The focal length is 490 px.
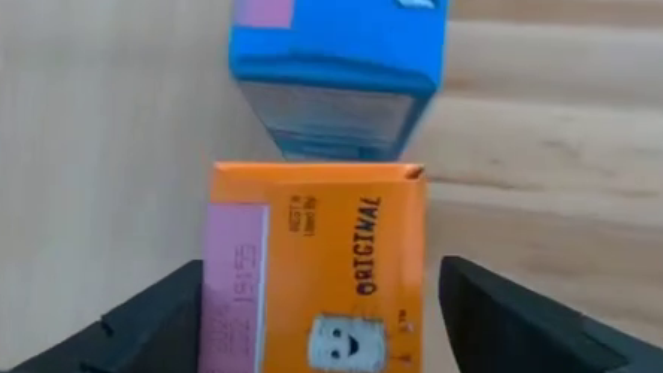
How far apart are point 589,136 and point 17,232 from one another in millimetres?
291

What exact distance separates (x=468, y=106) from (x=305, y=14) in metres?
0.184

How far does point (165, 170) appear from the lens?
22.2cm

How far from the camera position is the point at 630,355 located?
6.8 centimetres

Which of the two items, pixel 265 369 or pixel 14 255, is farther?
pixel 14 255

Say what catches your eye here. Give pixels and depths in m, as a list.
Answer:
- orange box (314, 315): 0.086 m

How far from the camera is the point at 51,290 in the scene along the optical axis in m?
0.217

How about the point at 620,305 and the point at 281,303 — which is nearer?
the point at 281,303

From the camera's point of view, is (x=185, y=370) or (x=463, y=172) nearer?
(x=185, y=370)

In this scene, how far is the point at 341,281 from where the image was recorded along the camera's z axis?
87 millimetres

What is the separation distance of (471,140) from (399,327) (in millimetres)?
195

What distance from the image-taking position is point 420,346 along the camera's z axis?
0.085 m

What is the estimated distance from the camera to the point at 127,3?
0.234 m

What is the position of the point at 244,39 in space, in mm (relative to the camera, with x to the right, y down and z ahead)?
(-18, -30, 99)

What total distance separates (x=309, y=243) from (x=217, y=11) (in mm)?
179

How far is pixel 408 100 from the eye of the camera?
0.351 ft

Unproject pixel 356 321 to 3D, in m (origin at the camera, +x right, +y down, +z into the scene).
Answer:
(0.004, 0.024, 0.085)

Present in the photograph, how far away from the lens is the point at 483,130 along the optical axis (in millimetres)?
264
